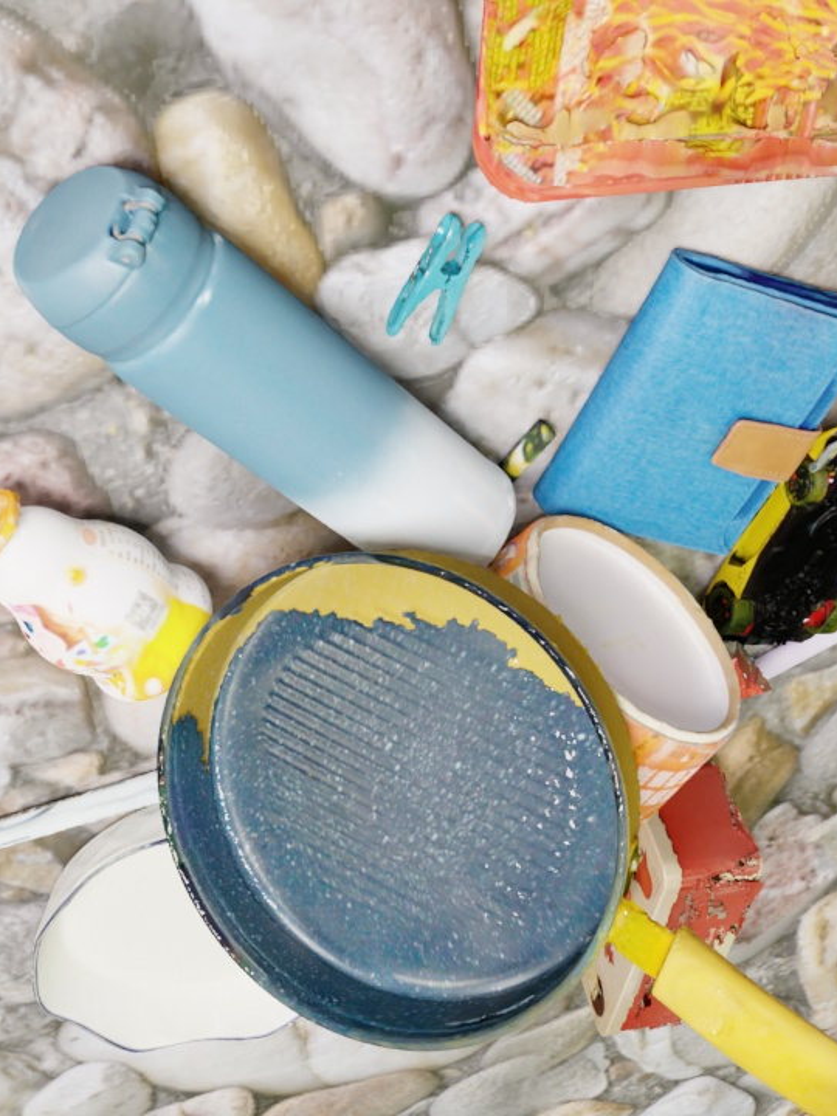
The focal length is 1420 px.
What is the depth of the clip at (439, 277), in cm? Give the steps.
Edges: (449, 213), (396, 334)
Real size across the view ≈ 5.1 cm
Apparent size = √((449 - 396)² + (334 - 213)²) = 132 px
Distance from the camera = focal length × real size / apparent size = 1420 × 5.1 / 132 = 54.9 cm
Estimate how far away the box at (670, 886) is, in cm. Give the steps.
Edges: (714, 762), (608, 1034)
Real size across the view ≈ 17.2 cm
Apparent size = √((714 - 608)² + (1034 - 762)²) = 292 px
Distance from the camera = focal length × real size / apparent size = 1420 × 17.2 / 292 = 83.6 cm
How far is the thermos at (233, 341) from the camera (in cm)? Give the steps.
Edges: (37, 205), (499, 550)
Real size across the view ≈ 21.8 cm
Apparent size = √((499 - 37)² + (550 - 205)²) = 577 px
Distance from the camera = focal length × real size / apparent size = 1420 × 21.8 / 577 = 53.6 cm
